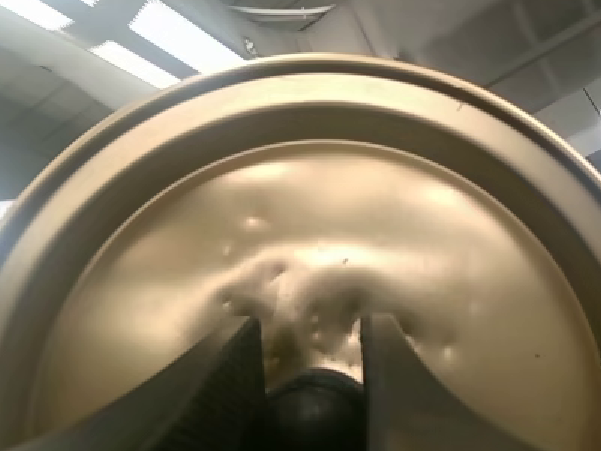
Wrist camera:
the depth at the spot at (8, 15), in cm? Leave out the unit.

118.0

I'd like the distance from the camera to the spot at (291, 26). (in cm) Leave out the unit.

215.4

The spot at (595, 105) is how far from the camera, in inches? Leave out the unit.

88.2

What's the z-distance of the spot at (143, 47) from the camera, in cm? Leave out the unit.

131.0

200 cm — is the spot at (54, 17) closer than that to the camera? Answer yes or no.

yes

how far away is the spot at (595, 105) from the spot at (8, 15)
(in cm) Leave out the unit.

206.7

